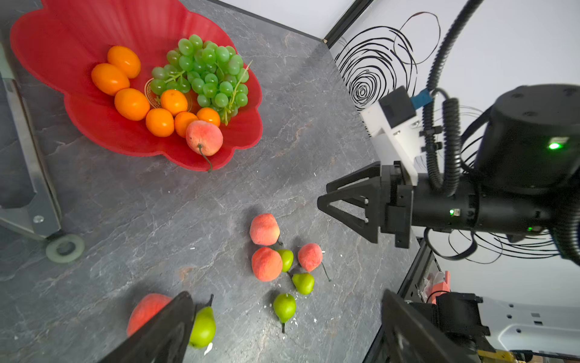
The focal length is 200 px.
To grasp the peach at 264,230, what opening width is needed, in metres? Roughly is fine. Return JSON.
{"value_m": 0.04}
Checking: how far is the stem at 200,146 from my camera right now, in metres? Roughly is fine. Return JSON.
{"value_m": 0.25}
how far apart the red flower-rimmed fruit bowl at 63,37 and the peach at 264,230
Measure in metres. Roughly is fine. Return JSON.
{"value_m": 0.29}
